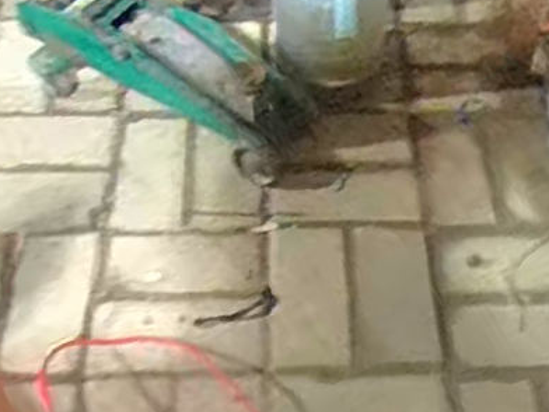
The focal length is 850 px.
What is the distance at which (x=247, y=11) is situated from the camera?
1282mm

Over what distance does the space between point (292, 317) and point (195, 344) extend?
0.112 metres

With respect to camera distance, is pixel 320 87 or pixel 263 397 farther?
pixel 320 87

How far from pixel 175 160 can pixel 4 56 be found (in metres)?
0.304

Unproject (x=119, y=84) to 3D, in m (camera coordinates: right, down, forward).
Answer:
(-0.208, -0.164, 1.166)

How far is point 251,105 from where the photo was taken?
41.39 inches

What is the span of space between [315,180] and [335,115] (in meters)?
0.109

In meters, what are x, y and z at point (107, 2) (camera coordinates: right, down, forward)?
(-0.212, -0.259, 1.099)

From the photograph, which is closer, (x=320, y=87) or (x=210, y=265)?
(x=210, y=265)

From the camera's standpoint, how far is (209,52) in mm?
1066

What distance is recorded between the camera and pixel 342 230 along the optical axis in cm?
102.8

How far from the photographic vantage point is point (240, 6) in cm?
127.3

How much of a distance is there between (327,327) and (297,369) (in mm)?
61

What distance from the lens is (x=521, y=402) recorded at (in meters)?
0.883

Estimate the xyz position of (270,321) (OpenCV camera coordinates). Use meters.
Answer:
(-0.003, 0.131, 0.958)

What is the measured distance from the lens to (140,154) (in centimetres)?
110.1

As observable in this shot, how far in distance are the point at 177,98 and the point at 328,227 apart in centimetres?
26.2

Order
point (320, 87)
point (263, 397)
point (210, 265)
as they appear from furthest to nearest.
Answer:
point (320, 87) > point (210, 265) > point (263, 397)

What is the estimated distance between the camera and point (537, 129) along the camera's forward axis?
1089 millimetres

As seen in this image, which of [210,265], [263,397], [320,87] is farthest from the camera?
[320,87]

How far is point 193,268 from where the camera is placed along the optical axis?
3.258 ft

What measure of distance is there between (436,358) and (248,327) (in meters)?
0.211
